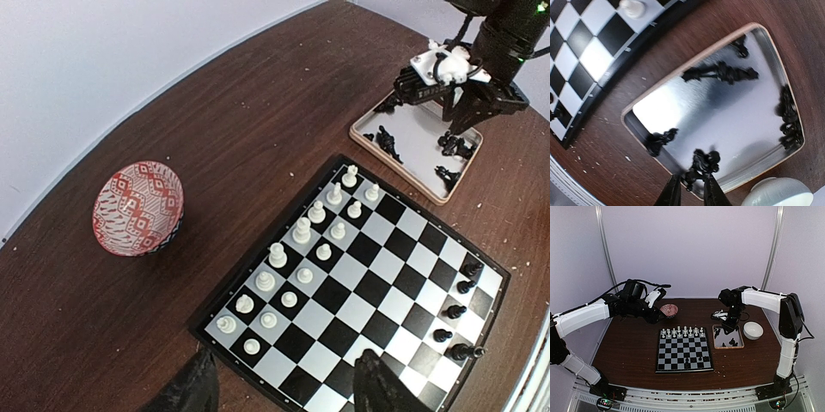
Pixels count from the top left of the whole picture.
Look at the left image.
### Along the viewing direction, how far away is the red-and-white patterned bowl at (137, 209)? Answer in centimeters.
Looks like 34.0 centimeters.

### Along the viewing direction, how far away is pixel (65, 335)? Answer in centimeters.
Looks like 28.1 centimeters.

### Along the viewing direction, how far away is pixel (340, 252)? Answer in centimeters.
Looks like 30.9 centimeters.

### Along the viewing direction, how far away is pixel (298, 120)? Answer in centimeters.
Looks like 41.2 centimeters.

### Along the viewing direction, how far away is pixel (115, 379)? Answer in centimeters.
Looks like 26.3 centimeters.

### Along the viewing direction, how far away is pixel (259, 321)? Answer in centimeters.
Looks like 28.0 centimeters.

